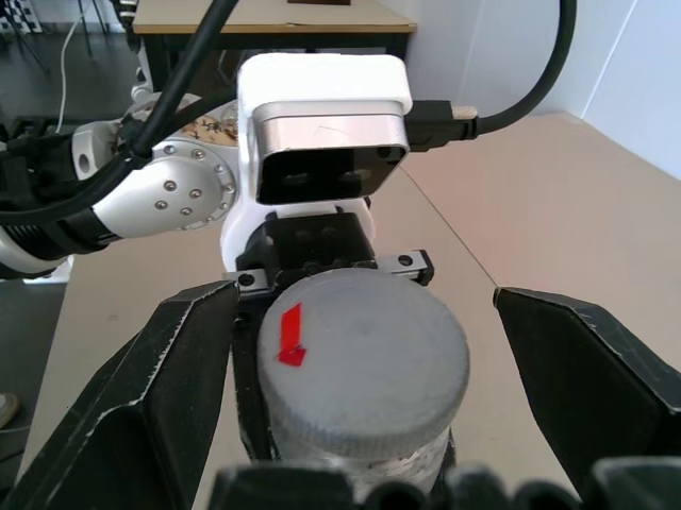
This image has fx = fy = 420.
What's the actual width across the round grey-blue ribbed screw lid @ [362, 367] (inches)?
1.8 in
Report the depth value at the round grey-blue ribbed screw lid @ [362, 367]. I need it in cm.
8.9 cm
